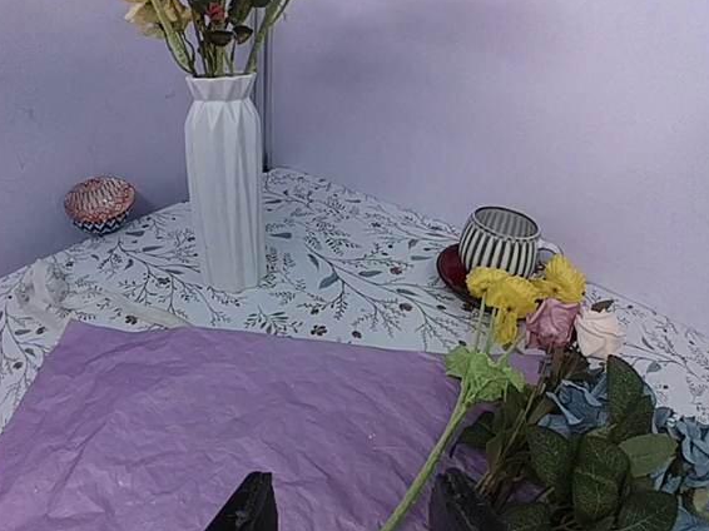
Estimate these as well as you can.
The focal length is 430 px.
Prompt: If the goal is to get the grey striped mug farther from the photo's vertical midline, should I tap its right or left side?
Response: left

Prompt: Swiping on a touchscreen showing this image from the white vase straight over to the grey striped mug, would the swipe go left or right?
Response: right

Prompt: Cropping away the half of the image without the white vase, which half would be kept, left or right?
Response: left

